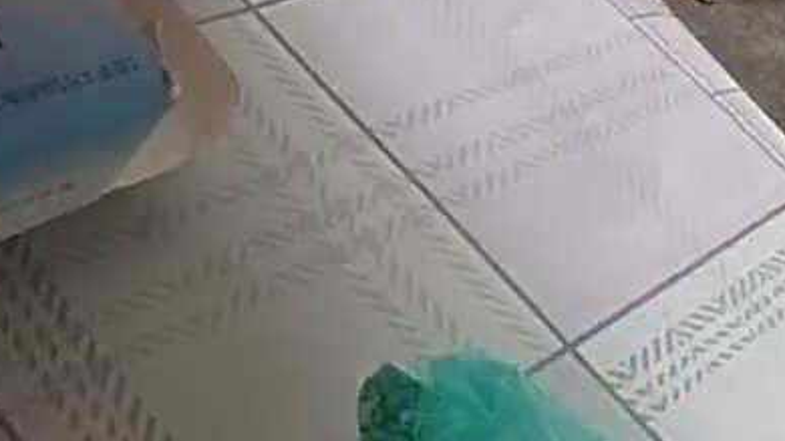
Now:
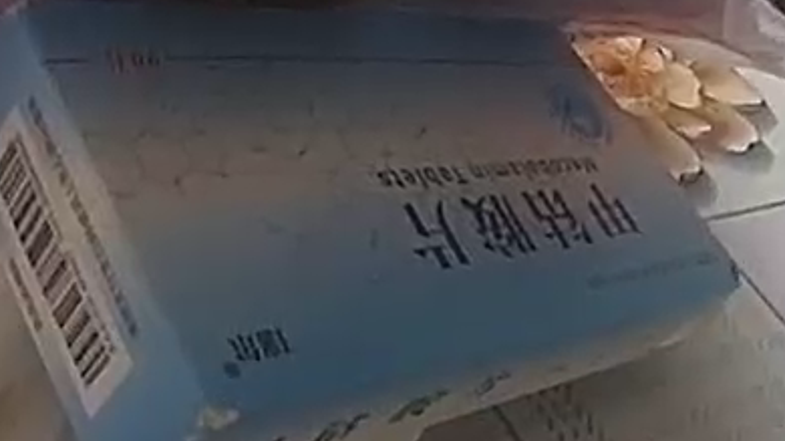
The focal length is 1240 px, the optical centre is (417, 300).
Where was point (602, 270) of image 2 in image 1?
out of view
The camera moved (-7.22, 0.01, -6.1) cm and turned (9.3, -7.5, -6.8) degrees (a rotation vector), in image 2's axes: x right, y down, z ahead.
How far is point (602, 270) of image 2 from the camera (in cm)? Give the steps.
In image 1: out of view, so can't triangulate
Depth by eye ≈ 21.3 cm
